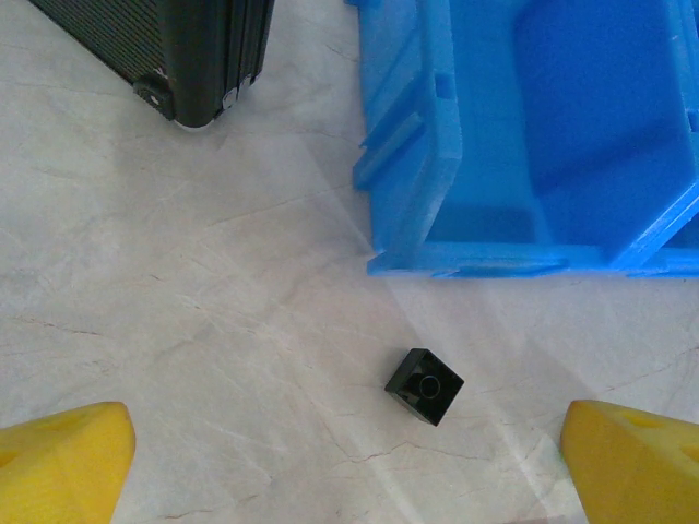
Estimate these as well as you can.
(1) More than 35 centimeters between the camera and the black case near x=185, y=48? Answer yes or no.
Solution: No.
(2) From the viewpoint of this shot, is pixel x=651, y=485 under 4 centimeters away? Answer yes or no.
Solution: No.
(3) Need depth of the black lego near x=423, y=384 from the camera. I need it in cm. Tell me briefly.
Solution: Looking through the camera, the black lego near x=423, y=384 is about 24.5 centimeters away.
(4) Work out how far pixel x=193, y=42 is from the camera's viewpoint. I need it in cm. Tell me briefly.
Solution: The estimated depth of pixel x=193, y=42 from the camera is 16.9 centimeters.
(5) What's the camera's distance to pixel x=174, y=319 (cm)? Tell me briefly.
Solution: The range from the camera to pixel x=174, y=319 is 23.3 centimeters.
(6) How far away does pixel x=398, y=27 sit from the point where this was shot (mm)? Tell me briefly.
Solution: The distance between the lens and pixel x=398, y=27 is 222 millimeters.
